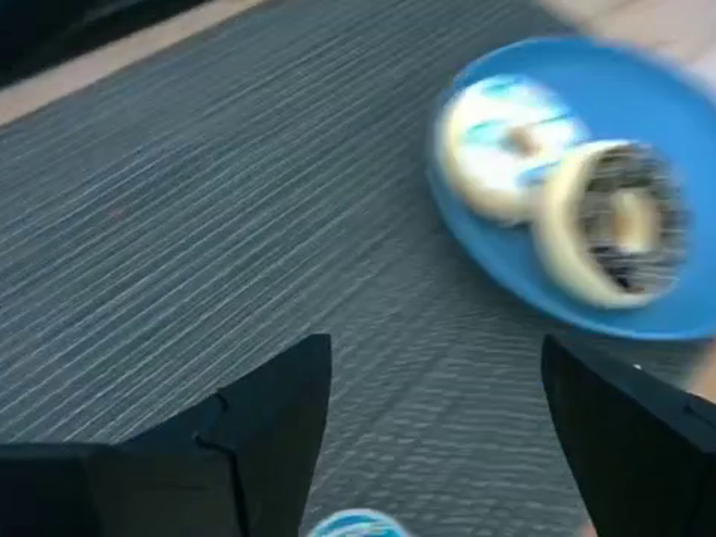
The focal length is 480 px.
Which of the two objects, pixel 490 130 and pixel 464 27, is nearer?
pixel 490 130

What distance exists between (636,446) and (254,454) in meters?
0.06

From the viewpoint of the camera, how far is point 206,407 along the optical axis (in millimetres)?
72

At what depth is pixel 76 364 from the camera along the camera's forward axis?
0.749 ft

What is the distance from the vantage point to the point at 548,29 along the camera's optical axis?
0.35 metres

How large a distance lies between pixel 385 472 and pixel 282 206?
14.6 cm

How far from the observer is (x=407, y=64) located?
12.69 inches

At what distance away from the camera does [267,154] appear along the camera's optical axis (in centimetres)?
28.4

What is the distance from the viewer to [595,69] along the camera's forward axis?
29.7cm

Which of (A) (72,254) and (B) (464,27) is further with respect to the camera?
(B) (464,27)

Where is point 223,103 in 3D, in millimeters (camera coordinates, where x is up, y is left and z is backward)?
(100, 81, -300)

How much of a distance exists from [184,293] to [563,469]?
19.8 centimetres

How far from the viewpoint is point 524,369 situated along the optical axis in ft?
0.76

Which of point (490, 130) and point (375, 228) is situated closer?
point (490, 130)

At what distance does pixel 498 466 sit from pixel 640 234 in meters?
0.13

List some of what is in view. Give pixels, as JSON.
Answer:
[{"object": "tiny teal donut", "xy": [354, 525]}]

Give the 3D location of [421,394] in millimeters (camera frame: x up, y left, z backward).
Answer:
(-59, -30, -226)

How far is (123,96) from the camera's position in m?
0.30
